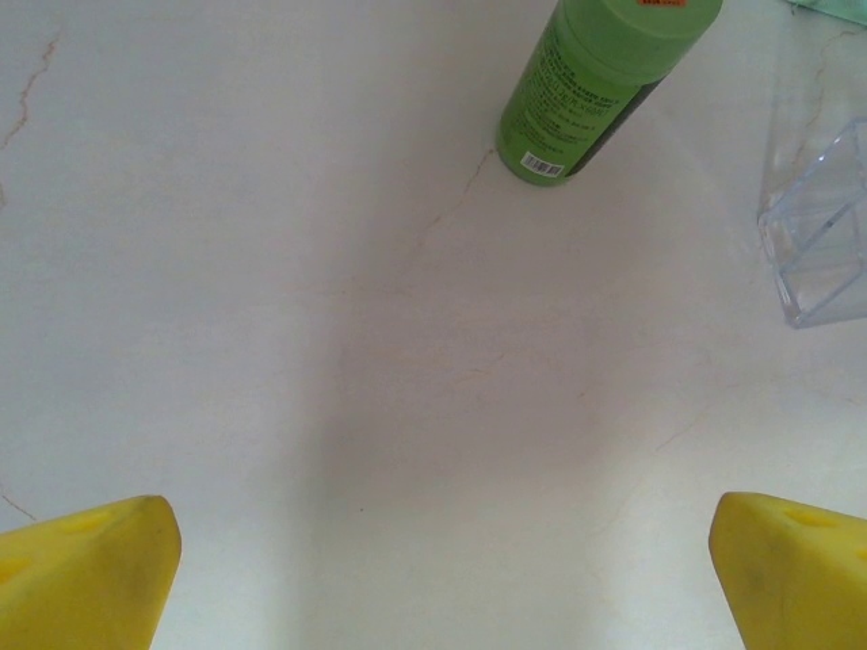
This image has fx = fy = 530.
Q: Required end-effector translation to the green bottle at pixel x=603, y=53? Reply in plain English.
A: 0.055 m right, 0.077 m up and 0.133 m forward.
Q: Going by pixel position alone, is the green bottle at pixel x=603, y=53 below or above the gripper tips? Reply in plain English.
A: In the photo, the green bottle at pixel x=603, y=53 is above the gripper tips.
